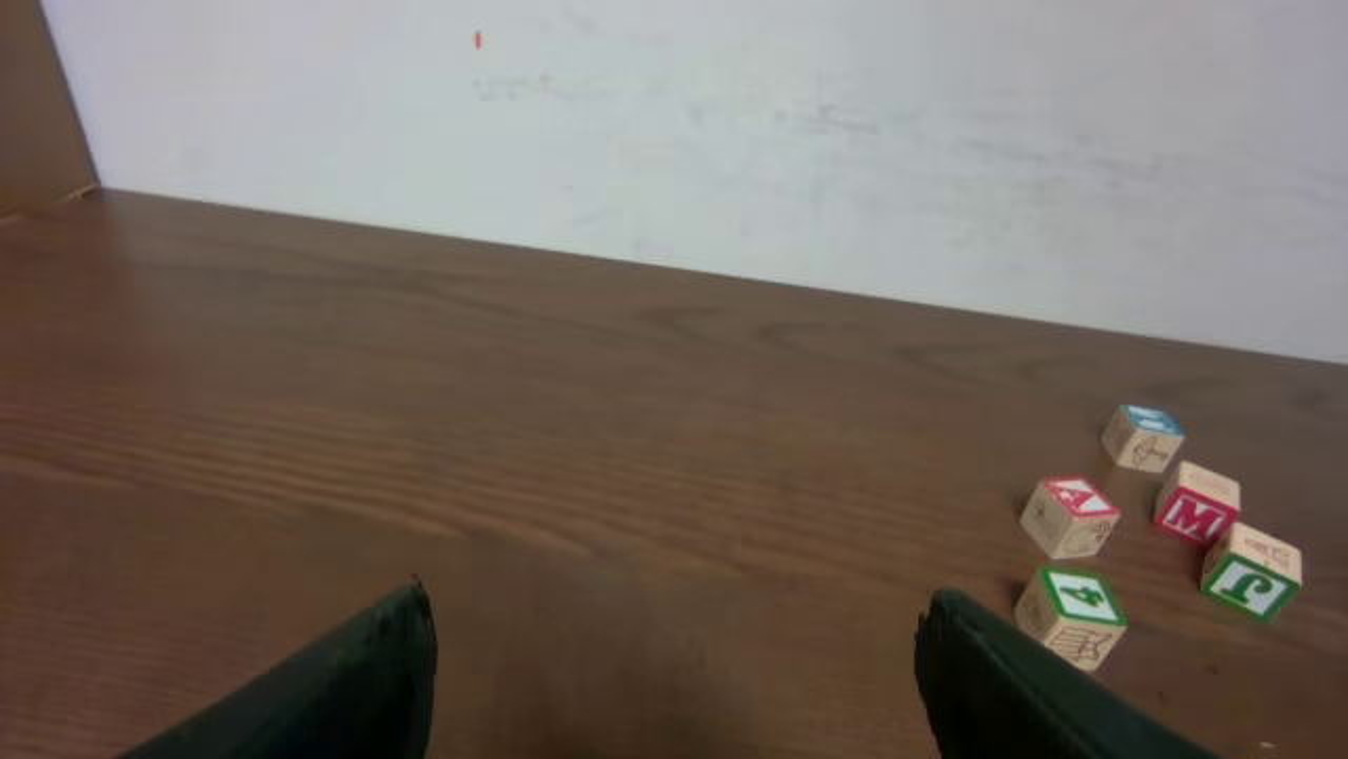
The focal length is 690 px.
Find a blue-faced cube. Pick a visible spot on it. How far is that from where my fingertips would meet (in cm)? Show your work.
Where the fingertips would meet: pixel (672, 623), depth ≈ 9.5 cm
Blue-faced cube: pixel (1144, 433), depth ≈ 41.9 cm
Forward = object depth - fingertip depth = 41.9 - 9.5 = 32.4 cm
Right of the fingertips ≈ 28.8 cm
Down from the fingertips ≈ -0.1 cm
Distance = √(forward² + right² + down²) = √(32.4² + 28.8² + (-0.1)²) = 43.3 cm
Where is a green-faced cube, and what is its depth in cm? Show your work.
Pixel: (1252, 566)
Edge pixels: (1236, 609), (1270, 536)
Span in pixels = √((1270 - 1236)² + (609 - 536)²) = 81 px
True span ≈ 4.0 cm
Distance = focal length · true span / span in pixels = 690 · 4.0 / 81 = 34.1 cm
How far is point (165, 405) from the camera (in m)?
0.377
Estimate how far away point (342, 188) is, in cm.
59.9
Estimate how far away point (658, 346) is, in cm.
49.4
